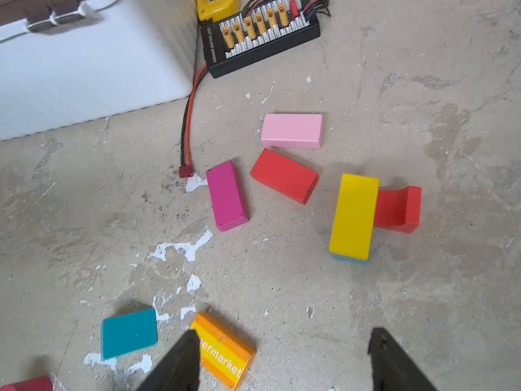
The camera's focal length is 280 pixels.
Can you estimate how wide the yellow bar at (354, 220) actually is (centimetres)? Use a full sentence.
To fit around the yellow bar at (354, 220), the fingers should spread 2.8 cm.
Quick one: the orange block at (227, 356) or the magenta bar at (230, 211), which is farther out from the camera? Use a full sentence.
Looking at the magenta bar at (230, 211) and the orange block at (227, 356), the one further back is the magenta bar.
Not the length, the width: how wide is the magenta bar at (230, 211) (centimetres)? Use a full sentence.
The width of the magenta bar at (230, 211) is 3.0 cm.
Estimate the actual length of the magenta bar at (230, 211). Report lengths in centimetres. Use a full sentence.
In the real world, the longest dimension of the magenta bar at (230, 211) is about 6.2 cm.
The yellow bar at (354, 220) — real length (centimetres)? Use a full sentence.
The longest measurement of the yellow bar at (354, 220) is around 5.9 cm.
